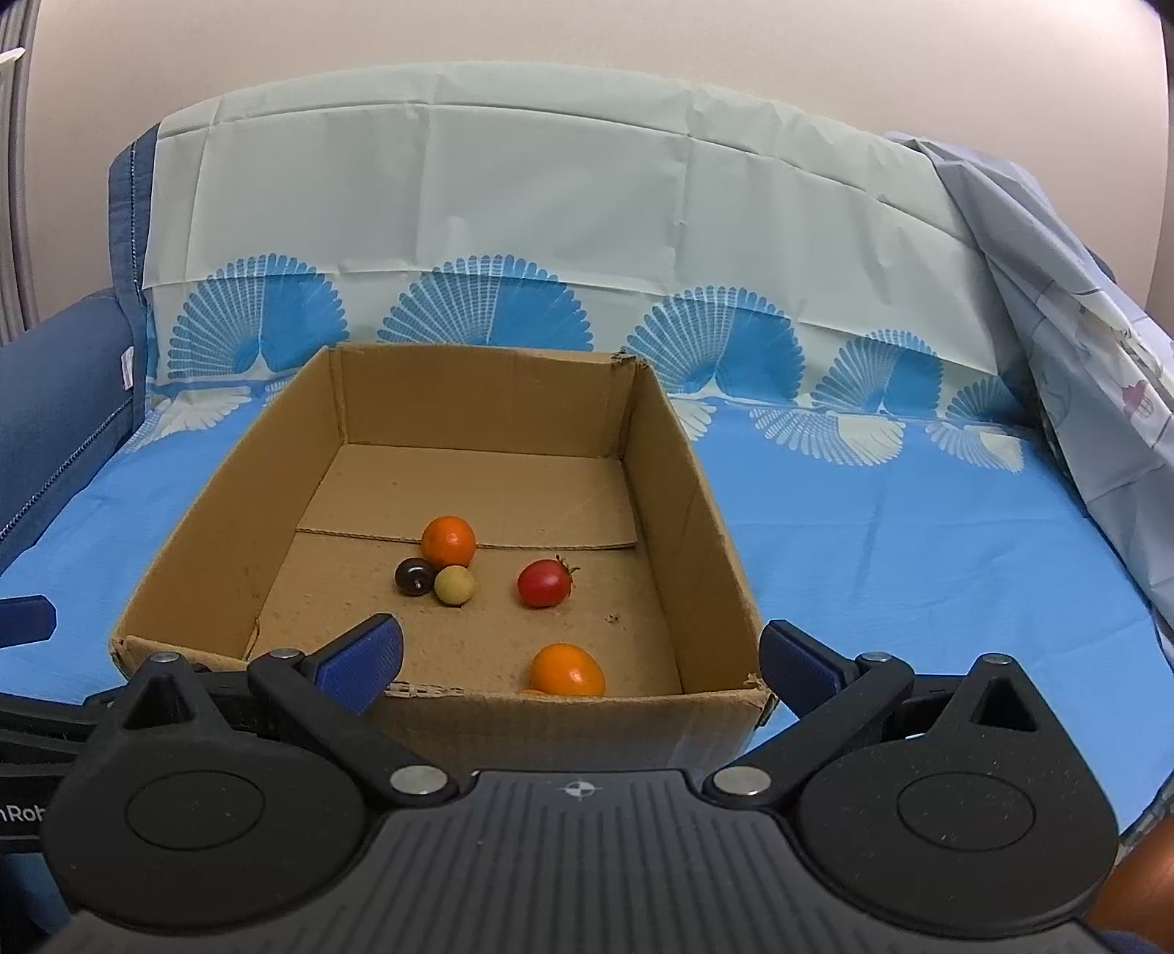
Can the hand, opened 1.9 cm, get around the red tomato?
no
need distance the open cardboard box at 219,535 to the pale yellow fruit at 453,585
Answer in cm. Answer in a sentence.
The distance is about 15.2 cm.
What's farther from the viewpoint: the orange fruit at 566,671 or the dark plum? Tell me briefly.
The dark plum, I'd say.
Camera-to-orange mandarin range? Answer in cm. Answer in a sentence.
I'd estimate 36.0 cm.
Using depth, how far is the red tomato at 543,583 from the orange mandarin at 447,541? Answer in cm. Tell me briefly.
Estimated: 7.1 cm.
